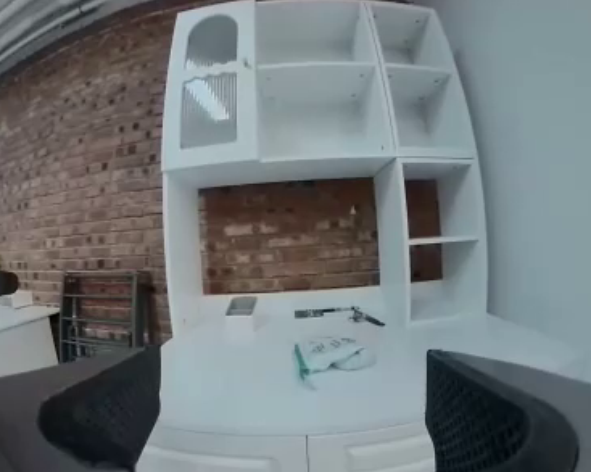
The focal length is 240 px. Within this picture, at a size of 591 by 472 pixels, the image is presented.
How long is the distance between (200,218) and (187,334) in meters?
0.49

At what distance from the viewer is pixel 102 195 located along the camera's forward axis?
1.00m

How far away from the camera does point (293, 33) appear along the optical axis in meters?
0.84

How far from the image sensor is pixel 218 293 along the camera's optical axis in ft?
3.24

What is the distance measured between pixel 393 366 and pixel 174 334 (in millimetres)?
620

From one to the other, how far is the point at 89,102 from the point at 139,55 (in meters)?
0.38

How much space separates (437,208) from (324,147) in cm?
56.3

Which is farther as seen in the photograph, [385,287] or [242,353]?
[385,287]

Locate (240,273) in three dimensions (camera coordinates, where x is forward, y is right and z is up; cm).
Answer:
(99.1, -22.8, -15.4)

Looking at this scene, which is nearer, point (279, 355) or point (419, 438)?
point (419, 438)

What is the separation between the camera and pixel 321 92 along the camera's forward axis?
848mm

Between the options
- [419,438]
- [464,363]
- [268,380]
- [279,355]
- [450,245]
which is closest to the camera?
[464,363]

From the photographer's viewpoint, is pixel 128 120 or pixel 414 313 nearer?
pixel 414 313

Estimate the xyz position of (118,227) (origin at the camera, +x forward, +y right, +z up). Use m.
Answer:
(0.996, -0.832, 0.040)

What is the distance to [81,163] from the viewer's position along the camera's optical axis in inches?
39.67

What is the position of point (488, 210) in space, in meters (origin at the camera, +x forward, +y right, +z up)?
(0.662, 0.617, 0.084)

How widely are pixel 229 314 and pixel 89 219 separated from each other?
0.93 meters

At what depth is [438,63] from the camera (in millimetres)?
743

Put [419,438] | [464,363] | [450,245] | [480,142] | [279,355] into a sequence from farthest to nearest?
[450,245] > [480,142] > [279,355] > [419,438] > [464,363]

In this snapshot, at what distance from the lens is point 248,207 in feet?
3.27

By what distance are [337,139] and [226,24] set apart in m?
0.60

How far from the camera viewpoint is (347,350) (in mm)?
466

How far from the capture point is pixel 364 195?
1.00m
